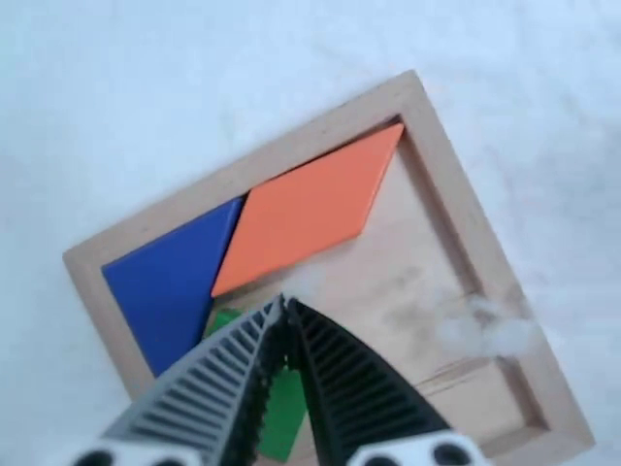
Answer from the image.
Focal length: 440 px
What's the distance from my viewpoint to the blue triangle at (170, 282) (centimetres)? No need to be exact. Just the number.
14

Measure the straight-line distance from the orange parallelogram at (311, 209) to the blue triangle at (170, 282). In centimetres, please. No need to be exact. Just the number.
5

What distance separates pixel (328, 224) from pixel (362, 173) (centimetres)? No need to be exact. Just the number.
2

the depth at the orange parallelogram at (311, 209) (centimetres)? No need to be exact. Just the number.
14

